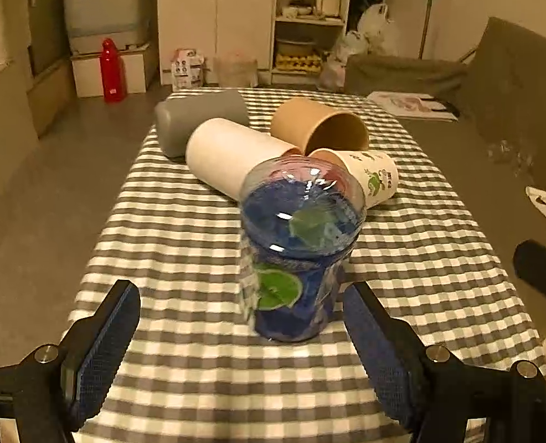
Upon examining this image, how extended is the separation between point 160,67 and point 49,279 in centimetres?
158.5

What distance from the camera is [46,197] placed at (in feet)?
3.480

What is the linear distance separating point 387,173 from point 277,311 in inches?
7.47

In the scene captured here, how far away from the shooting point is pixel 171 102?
0.364 meters

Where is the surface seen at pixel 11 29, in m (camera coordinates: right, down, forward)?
(-1.058, -0.780, 0.918)

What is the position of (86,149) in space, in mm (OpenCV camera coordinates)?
(-831, -314, 1332)

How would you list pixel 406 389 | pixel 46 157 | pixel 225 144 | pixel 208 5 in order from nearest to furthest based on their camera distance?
pixel 406 389 → pixel 225 144 → pixel 46 157 → pixel 208 5

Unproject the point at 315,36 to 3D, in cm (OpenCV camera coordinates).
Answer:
(31.6, -124.4, 206.1)

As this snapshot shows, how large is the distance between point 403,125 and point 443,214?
0.774 m

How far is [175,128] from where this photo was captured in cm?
35.6

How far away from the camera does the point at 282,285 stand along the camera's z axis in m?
0.187

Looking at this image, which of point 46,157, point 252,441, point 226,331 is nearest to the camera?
point 252,441

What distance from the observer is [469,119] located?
115.3 cm

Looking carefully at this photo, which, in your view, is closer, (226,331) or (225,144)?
(226,331)

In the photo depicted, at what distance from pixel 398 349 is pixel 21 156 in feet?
5.434

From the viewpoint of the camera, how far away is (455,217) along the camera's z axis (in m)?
0.349

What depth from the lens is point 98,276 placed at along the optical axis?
24.8 cm

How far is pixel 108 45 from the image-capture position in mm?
1580

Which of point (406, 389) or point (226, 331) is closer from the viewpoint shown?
point (406, 389)

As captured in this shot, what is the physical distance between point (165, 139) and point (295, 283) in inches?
10.09

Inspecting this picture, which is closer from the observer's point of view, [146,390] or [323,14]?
[146,390]

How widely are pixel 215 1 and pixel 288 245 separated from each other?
2.014 metres

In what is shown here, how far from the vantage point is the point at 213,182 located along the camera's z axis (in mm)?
326
